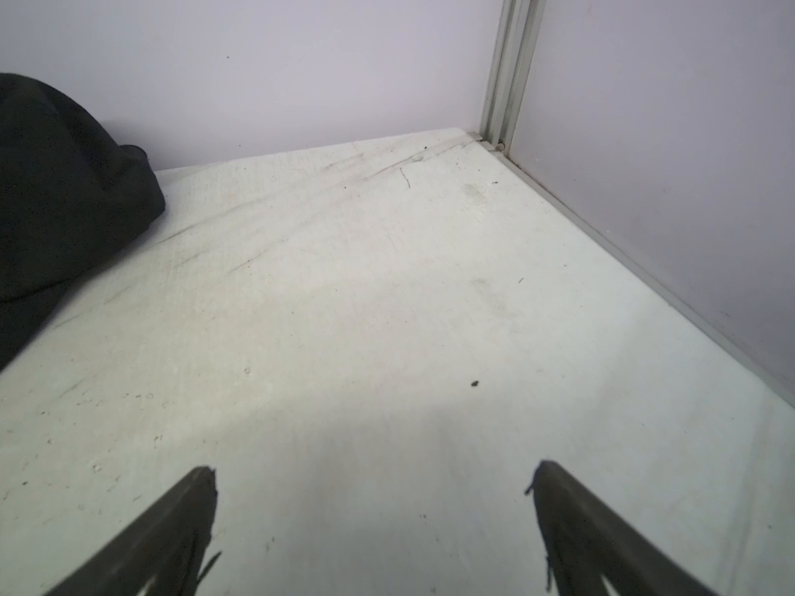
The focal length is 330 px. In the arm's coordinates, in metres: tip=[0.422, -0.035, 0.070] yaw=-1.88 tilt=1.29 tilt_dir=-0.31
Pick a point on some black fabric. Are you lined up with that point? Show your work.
Black fabric: at (27, 199)
Spot straight below the gripper: (375, 540)
Gap right in the picture: about -0.208 m
Gap up in the picture: about 0.145 m
Picture right, in the arm's axes = (cos(yaw), sin(yaw)) = (cos(-1.88), sin(-1.88)) = (-0.304, -0.953)
Picture up, in the arm's axes = (-sin(yaw), cos(yaw)) = (0.953, -0.304)
Move = gap right * picture right + gap up * picture up = -0.208 * (-0.304, -0.953) + 0.145 * (0.953, -0.304) = (0.201, 0.154) m
Target = tip + move = (0.422, -0.035) + (0.201, 0.154) = (0.623, 0.119) m
Distance to move = sqrt(0.201^2 + 0.154^2) = 0.253 m
Lined up (within 0.02 m)? 0.253 >= 0.02, so no
